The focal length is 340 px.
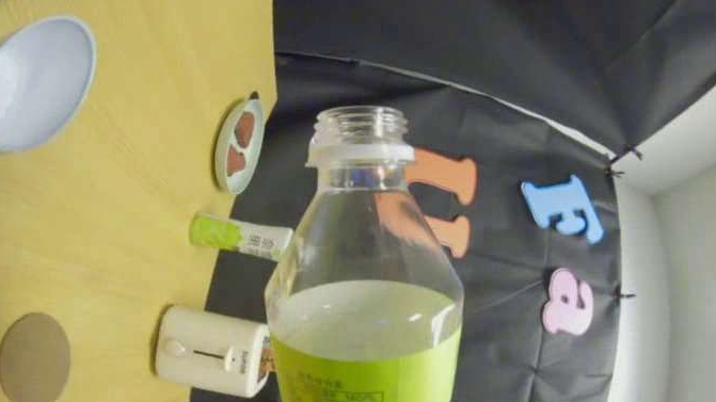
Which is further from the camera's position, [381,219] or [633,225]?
[633,225]

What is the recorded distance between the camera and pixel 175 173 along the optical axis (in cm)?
54.9

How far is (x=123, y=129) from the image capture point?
1.143 feet

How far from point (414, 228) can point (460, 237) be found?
2.839 feet

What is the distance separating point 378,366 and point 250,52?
2.709 feet

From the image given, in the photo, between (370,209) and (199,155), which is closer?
(370,209)

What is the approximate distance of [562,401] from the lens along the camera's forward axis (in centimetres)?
76.4

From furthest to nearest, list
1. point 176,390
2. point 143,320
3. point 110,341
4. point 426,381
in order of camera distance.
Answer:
point 176,390 → point 143,320 → point 110,341 → point 426,381

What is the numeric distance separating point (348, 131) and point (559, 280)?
1.085 meters

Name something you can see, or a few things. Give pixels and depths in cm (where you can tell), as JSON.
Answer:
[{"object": "round coaster", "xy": [32, 360]}, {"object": "bottle", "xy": [365, 335], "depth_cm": 8.2}, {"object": "bench", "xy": [108, 102]}, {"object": "empty cup", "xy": [21, 92]}]

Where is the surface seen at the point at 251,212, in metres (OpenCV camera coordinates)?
(-0.258, 0.024, 0.811)

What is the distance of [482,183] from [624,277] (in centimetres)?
80.3

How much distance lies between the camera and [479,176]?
3.343ft

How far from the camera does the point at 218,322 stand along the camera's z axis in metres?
0.490

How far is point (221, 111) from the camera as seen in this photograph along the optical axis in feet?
2.218

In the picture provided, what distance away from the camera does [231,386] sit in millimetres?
436

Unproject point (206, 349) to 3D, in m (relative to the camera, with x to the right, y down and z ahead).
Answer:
(-0.247, 0.254, 0.459)

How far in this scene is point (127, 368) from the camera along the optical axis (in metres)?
0.402
